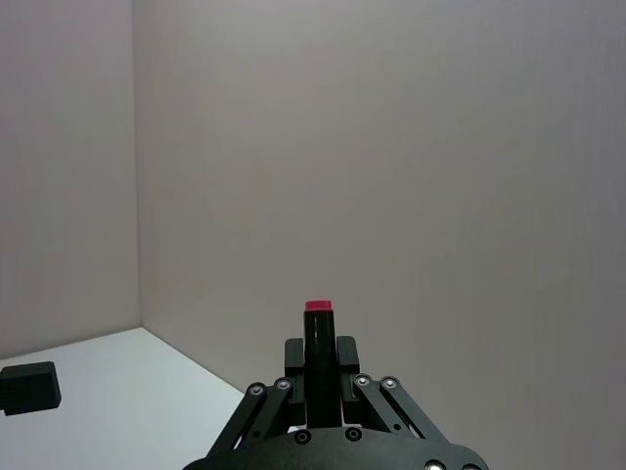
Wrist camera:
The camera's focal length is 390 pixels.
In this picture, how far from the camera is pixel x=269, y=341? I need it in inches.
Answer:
21.5 inches
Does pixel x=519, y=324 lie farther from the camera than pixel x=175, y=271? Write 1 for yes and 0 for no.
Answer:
0
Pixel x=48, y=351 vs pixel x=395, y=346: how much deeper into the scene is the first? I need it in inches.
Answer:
11.6 inches
